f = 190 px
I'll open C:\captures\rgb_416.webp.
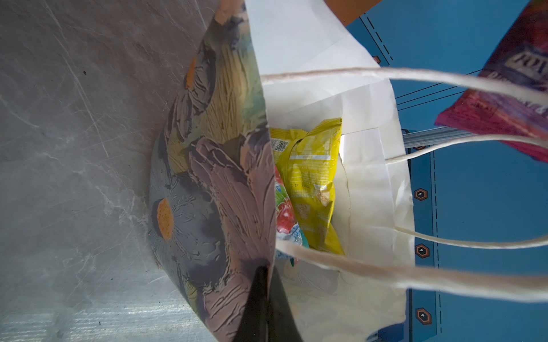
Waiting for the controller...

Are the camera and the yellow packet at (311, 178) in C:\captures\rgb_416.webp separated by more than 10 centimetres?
yes

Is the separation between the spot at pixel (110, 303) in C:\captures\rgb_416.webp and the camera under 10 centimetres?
no

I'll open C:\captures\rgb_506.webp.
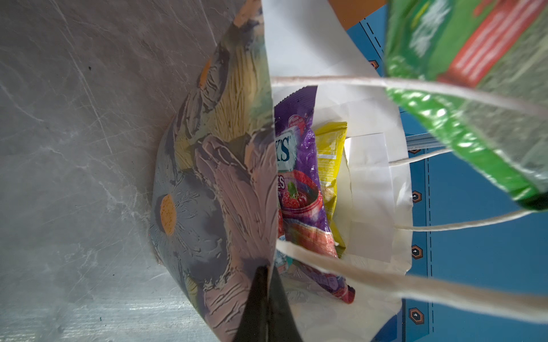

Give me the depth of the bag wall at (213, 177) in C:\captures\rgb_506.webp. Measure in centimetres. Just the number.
12

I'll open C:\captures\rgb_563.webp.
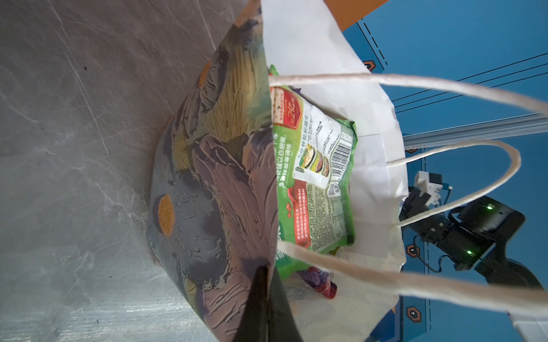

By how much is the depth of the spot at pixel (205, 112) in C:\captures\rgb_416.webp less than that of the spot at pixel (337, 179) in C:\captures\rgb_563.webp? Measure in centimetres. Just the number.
10

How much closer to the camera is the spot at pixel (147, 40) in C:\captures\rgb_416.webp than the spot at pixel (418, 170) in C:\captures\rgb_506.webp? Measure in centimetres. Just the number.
55

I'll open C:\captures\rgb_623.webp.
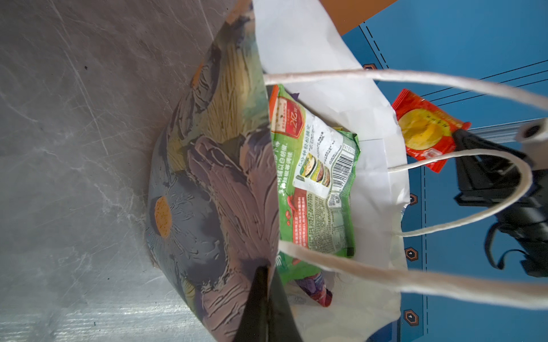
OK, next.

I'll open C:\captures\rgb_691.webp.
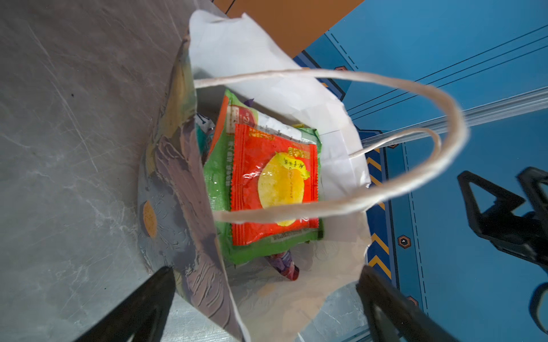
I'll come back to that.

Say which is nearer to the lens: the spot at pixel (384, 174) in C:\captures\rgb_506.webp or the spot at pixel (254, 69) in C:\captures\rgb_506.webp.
spot at pixel (254, 69) in C:\captures\rgb_506.webp

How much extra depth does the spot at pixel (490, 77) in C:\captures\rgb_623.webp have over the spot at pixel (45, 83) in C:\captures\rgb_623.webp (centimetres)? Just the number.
29

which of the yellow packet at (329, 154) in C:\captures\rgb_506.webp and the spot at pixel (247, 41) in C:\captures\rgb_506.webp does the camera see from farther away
yellow packet at (329, 154) in C:\captures\rgb_506.webp

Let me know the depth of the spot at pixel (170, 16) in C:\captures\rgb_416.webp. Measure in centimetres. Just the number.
31

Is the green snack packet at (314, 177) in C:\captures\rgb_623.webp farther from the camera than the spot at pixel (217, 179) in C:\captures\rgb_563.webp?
yes

